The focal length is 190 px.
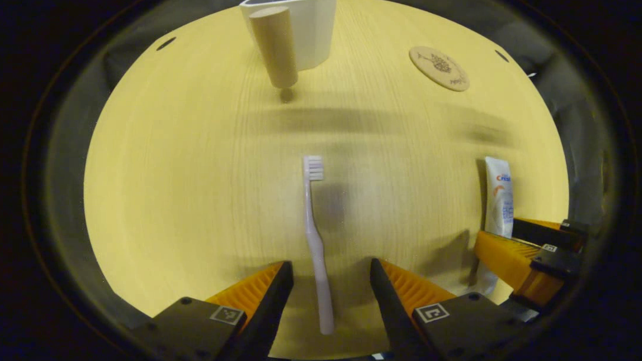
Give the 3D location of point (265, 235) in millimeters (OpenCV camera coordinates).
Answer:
(-41, 46, 130)

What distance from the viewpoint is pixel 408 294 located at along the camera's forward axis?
7.8 centimetres

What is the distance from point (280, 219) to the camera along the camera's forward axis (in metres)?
0.132

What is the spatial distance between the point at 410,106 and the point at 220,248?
21.6 cm

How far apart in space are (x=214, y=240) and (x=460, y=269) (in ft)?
0.737

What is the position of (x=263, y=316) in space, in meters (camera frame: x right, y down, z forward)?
(-0.028, 0.075, 0.066)

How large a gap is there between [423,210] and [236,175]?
0.493ft

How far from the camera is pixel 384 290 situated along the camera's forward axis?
0.092 meters

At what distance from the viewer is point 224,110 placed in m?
0.144

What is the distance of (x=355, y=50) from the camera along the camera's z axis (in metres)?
0.164

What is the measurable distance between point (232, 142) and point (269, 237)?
8.9cm

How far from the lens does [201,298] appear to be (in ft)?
0.386

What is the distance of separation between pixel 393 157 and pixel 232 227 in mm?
139

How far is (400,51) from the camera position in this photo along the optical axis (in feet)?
0.549

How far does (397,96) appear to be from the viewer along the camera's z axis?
15.2cm

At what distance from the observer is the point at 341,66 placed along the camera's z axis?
15.7 cm

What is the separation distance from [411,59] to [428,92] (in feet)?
0.196

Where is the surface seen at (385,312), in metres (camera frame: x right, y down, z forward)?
(0.038, 0.089, 0.081)
